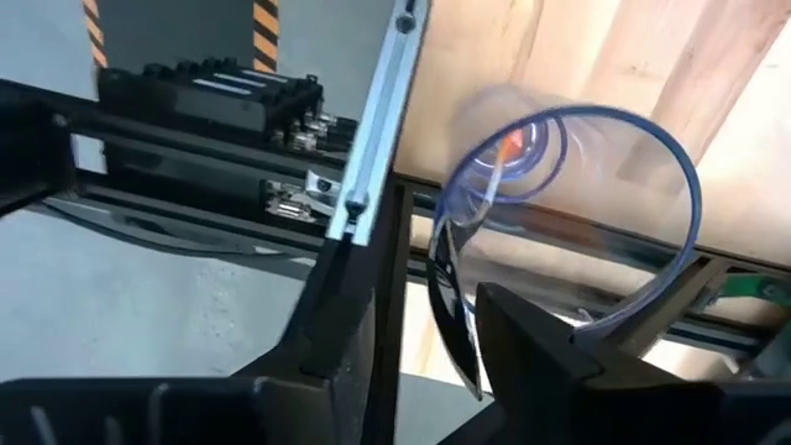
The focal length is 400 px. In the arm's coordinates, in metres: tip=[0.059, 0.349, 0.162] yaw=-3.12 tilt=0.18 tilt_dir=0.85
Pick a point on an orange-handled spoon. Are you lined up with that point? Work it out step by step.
Orange-handled spoon: at (507, 142)
Where the gripper would land: (440, 127)
Error right in the image ~ 0.044 m
Error up in the image ~ -0.009 m
Image right, in the arm's axes = (cos(yaw), sin(yaw)) = (cos(-3.12), sin(-3.12)) = (-1.000, -0.022)
Image up, in the arm's axes = (-sin(yaw), cos(yaw)) = (0.022, -1.000)
Move = error right * image right + error up * image up = 0.044 * (-1.000, -0.022) + (-0.009) * (0.022, -1.000) = (-0.044, 0.008) m
New position = tip + move = (0.059, 0.349) + (-0.044, 0.008) = (0.015, 0.357) m
Distance to move = sqrt((-0.044)**2 + 0.008**2) = 0.045 m
Lined up (within 0.02 m)? 0.045 >= 0.02, so no
